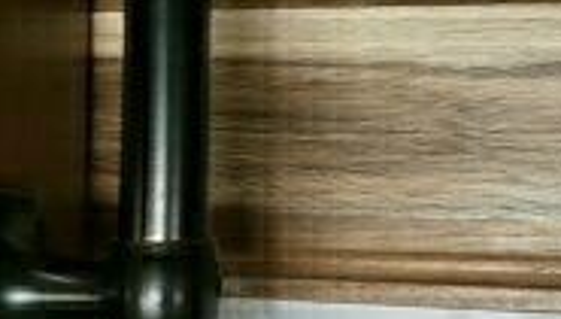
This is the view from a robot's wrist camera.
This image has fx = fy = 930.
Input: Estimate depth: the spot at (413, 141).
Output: It's 28.0 centimeters away.
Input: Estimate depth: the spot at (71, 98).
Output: It's 29.2 centimeters away.
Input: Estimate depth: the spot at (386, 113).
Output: It's 28.2 centimeters away.
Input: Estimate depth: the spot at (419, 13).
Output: It's 27.8 centimeters away.
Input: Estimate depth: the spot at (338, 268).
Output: It's 28.8 centimeters away.
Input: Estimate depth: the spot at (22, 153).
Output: It's 26.9 centimeters away.
